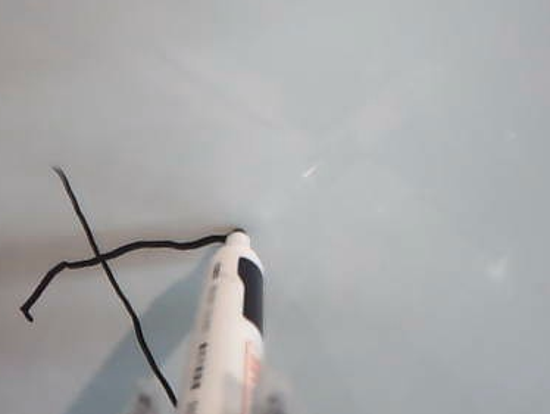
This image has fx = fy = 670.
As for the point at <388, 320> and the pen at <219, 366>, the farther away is the point at <388, 320>.
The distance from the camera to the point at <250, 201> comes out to 20 centimeters.
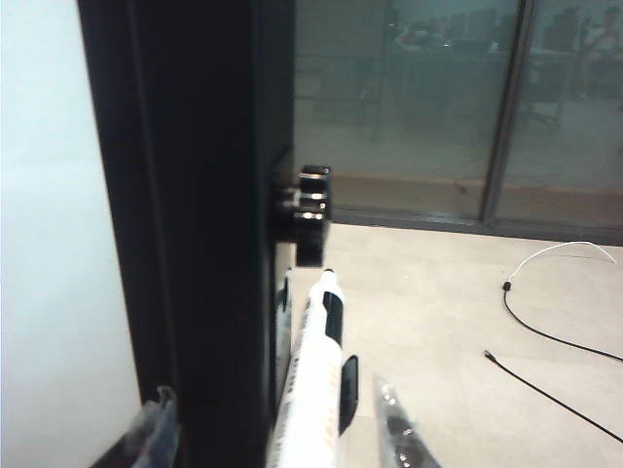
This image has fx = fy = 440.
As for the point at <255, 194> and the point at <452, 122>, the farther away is the point at <452, 122>.
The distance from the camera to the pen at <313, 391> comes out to 11 centimeters.
